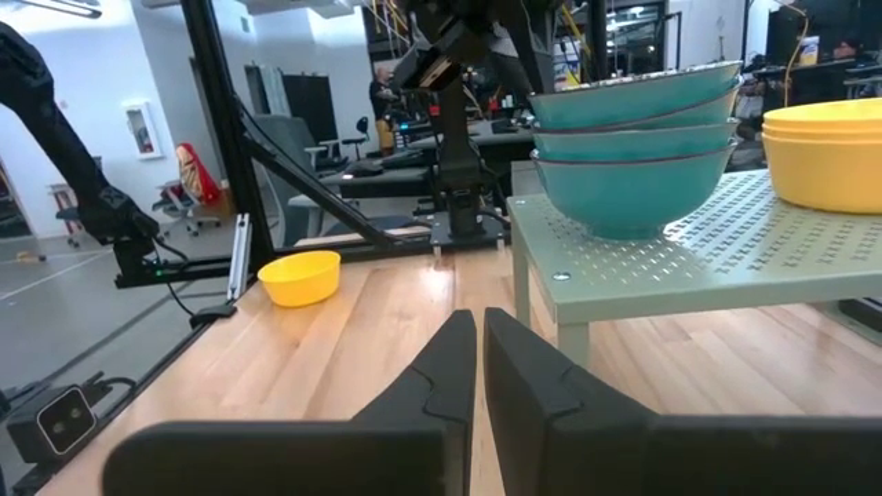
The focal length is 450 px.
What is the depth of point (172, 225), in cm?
481.1
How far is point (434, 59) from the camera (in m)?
0.365
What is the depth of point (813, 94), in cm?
352.7
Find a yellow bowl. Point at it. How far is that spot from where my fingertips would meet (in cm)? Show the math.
Where the fingertips would meet: pixel (480, 326), depth ≈ 10.9 cm
Yellow bowl: pixel (285, 277), depth ≈ 67.1 cm
Ahead = object depth − fingertip depth = 67.1 − 10.9 = 56.2 cm
Right of the fingertips ≈ -23.8 cm
Down from the fingertips ≈ 2.2 cm
Distance = √(ahead² + right² + down²) = √(56.2² + (-23.8)² + 2.2²) = 61.1 cm
